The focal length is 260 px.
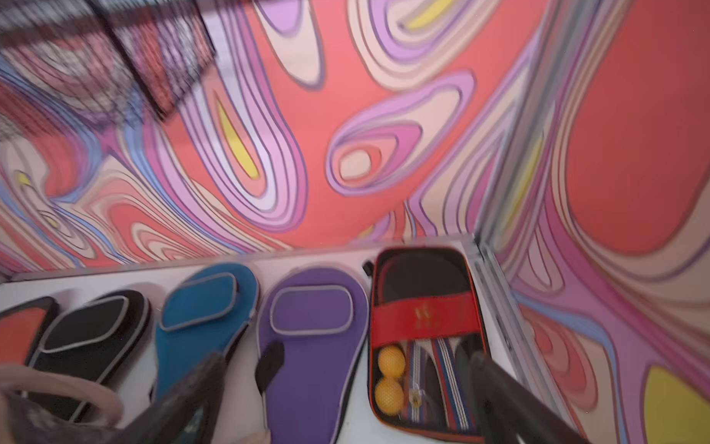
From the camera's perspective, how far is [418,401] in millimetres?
351

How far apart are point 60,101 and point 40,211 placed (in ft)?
0.959

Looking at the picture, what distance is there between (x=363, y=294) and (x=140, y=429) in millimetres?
432

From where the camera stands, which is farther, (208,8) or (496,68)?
(496,68)

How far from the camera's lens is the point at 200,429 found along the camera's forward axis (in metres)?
0.079

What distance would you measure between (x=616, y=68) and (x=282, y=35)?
1.249 feet

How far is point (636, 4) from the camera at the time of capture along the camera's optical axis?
0.252 m

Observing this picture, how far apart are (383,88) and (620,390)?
0.447 m

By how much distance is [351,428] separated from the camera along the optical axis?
35.9 centimetres

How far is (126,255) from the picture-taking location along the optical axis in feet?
2.011

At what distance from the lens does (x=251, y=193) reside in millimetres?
515

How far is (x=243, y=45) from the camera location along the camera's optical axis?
1.132 feet

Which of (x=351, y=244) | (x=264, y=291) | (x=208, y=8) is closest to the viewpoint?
(x=208, y=8)

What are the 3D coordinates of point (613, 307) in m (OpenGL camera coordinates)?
(0.282, -0.087, -0.295)

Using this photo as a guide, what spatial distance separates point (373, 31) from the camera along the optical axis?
1.119 ft

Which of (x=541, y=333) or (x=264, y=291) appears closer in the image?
(x=541, y=333)

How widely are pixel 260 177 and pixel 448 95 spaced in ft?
1.169

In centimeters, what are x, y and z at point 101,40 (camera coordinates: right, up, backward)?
(-34.3, 22.9, -33.0)

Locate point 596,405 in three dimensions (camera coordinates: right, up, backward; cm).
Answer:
(29.5, -20.9, -33.0)

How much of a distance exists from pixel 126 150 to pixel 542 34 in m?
0.677

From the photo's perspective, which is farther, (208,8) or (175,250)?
(175,250)

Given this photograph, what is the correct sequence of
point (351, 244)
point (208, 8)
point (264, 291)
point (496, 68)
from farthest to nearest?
point (351, 244)
point (264, 291)
point (496, 68)
point (208, 8)

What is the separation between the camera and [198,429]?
0.257ft
